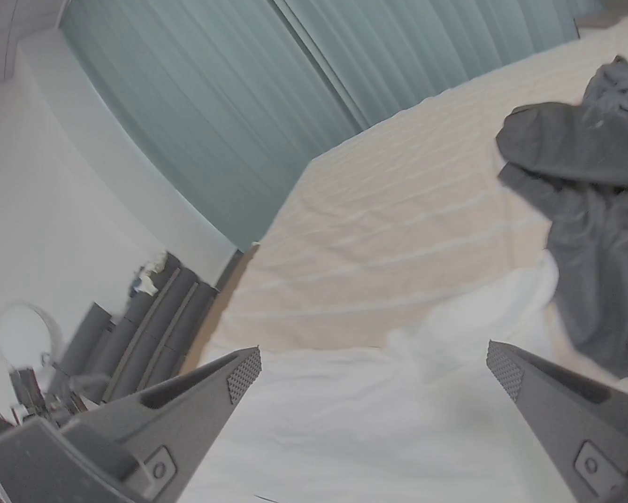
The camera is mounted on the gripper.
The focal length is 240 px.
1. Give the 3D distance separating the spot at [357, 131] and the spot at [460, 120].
Roughly 84 centimetres
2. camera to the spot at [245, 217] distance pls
Roughly 204 centimetres
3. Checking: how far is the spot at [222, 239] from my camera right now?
Roughly 224 centimetres
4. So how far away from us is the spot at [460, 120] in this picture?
Roughly 51 centimetres
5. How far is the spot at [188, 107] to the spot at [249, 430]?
Roughly 182 centimetres
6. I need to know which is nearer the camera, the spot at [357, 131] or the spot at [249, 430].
The spot at [249, 430]
